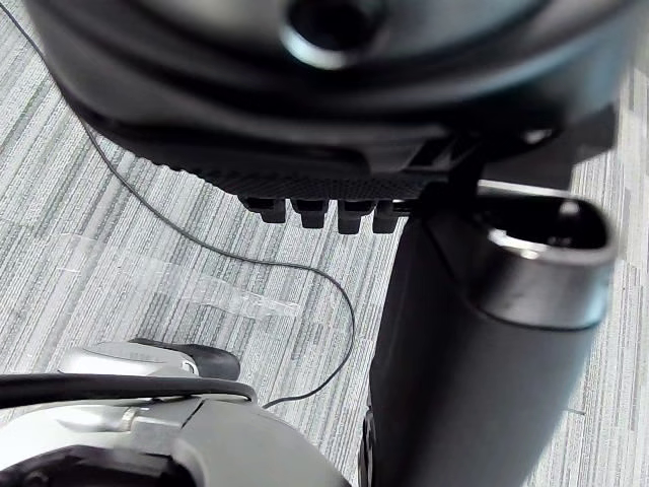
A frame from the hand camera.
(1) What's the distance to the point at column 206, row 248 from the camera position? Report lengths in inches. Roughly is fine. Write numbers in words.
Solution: twenty-four inches
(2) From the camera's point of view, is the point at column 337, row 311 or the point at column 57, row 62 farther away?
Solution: the point at column 337, row 311
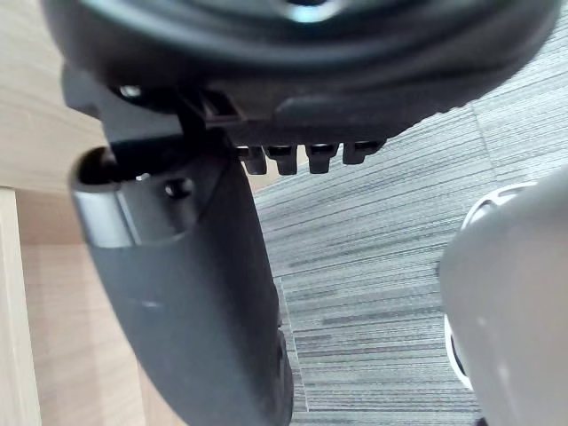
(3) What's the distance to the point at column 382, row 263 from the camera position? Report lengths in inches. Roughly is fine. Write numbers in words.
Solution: twenty-three inches
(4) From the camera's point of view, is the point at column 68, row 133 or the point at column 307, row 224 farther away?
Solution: the point at column 307, row 224
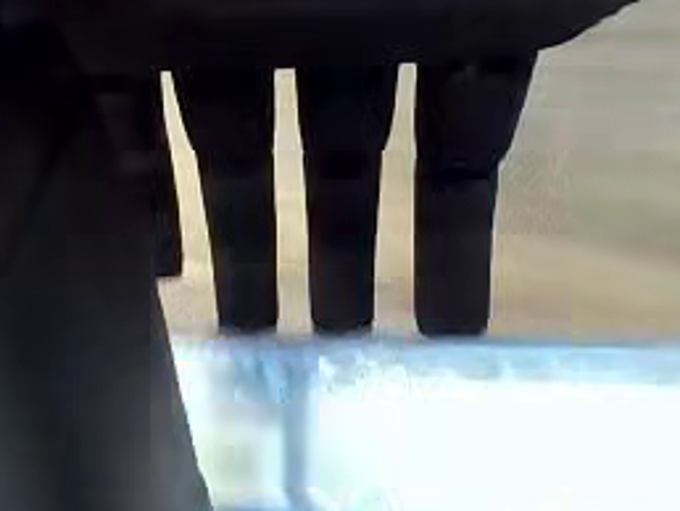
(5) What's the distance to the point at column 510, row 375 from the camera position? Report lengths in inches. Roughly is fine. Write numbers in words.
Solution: four inches
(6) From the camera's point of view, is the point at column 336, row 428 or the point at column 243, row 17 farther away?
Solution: the point at column 336, row 428
